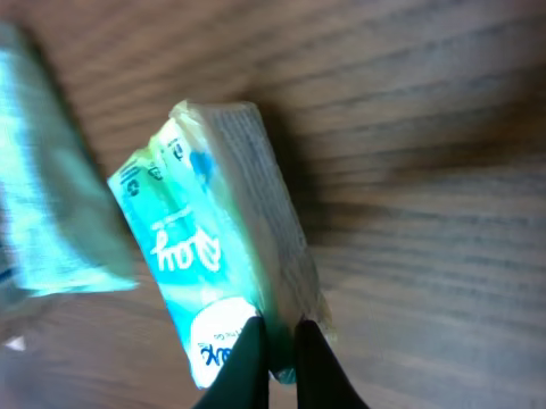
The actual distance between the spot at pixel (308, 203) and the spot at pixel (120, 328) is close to 19 centimeters.
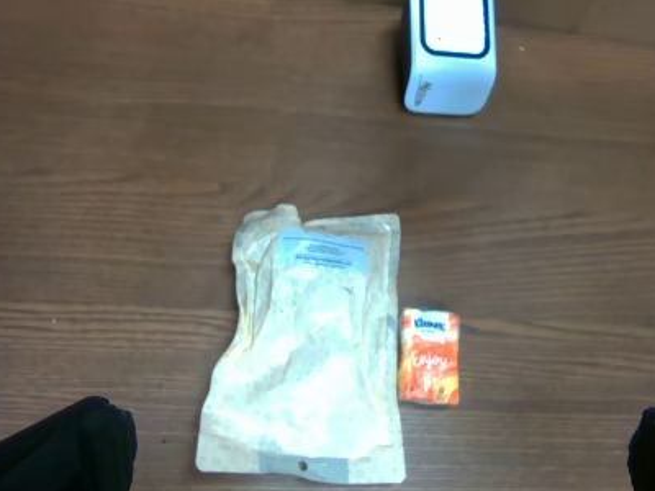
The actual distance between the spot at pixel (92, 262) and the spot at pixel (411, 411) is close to 29 centimeters.
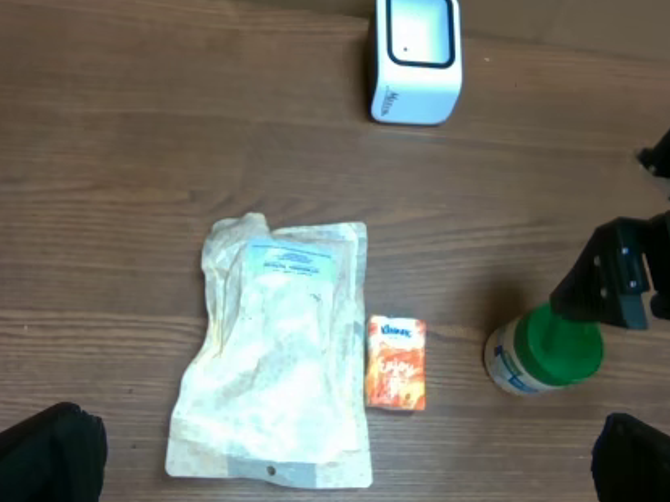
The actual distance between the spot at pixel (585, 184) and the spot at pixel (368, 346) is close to 33 centimeters.
